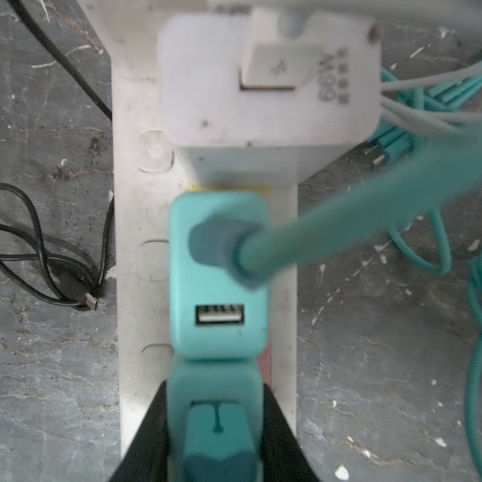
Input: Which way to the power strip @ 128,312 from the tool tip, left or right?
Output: Left, no doubt.
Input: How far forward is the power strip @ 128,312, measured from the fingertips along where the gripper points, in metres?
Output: About 0.029 metres.
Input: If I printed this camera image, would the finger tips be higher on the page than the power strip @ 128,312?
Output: No.
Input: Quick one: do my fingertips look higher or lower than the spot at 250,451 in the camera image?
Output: In the camera image, the fingertips appear higher than the spot at 250,451.
